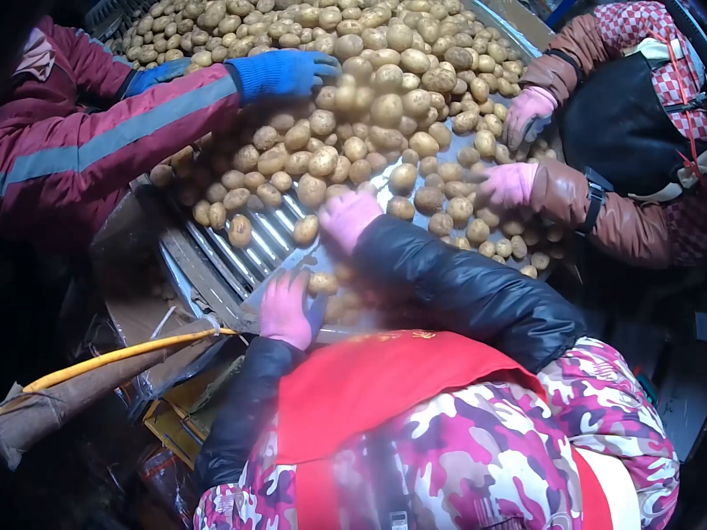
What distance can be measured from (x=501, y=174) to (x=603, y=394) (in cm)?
42.0

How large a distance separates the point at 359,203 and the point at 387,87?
21.9 centimetres

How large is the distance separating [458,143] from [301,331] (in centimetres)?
50.1

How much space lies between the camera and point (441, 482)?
4.21 inches

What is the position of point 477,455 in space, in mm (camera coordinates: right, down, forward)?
(66, 106, 112)

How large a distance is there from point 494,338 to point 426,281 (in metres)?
0.116

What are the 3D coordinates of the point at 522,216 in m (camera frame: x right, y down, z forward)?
(0.348, -0.103, 0.482)

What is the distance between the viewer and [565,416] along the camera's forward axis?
0.135 m

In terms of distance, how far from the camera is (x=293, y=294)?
1.423ft

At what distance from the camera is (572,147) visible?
0.412 metres

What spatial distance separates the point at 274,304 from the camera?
0.424 meters

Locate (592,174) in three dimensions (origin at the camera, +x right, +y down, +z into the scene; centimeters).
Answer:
(42.9, -17.0, 33.2)

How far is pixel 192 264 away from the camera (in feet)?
1.458

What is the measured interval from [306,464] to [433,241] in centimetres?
28.3

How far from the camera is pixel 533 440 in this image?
0.109 metres

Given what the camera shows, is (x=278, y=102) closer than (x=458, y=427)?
No

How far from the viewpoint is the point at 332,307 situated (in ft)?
1.611

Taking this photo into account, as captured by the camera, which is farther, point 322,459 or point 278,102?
point 278,102

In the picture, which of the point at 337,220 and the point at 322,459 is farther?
the point at 337,220

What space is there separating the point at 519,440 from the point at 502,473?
0.081 ft

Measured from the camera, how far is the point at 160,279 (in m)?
0.681
